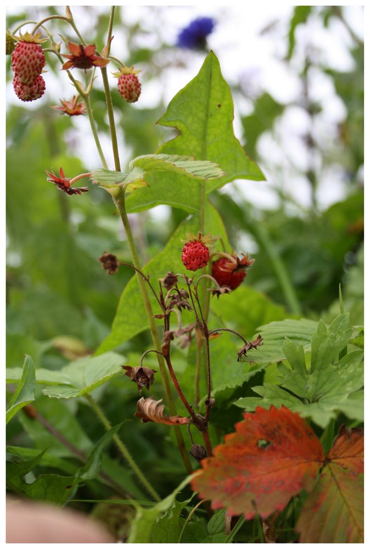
gripper aperture needed for the red strawberry @ (28, 59) (centimeters)? Leave out the unit.
Answer: 0.9
Grasp planning: width of the brown spotted leaf @ (261, 464) (centimeters)? Leave out the unit.
Answer: 3.2
Longest side of the red strawberry @ (28, 59) — how long (centimeters)? Leave out the unit.
Answer: 1.4
Work out how far the brown spotted leaf @ (261, 464) is from the red strawberry @ (28, 59). I need it in centimeters. Leave out the unit.
Answer: 12.5
